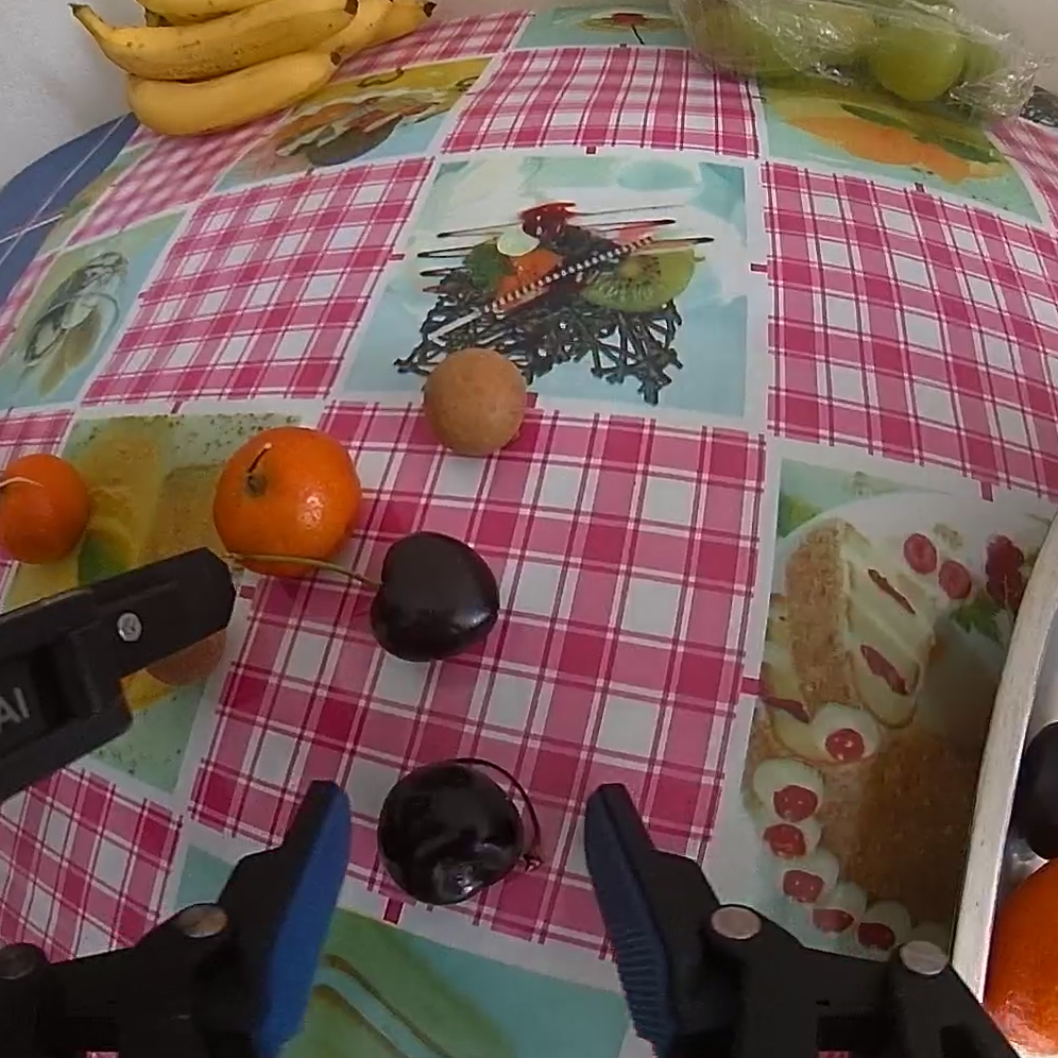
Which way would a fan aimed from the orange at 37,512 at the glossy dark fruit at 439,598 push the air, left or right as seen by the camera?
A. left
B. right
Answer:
B
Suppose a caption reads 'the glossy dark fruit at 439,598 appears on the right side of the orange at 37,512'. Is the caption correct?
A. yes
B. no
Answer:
A
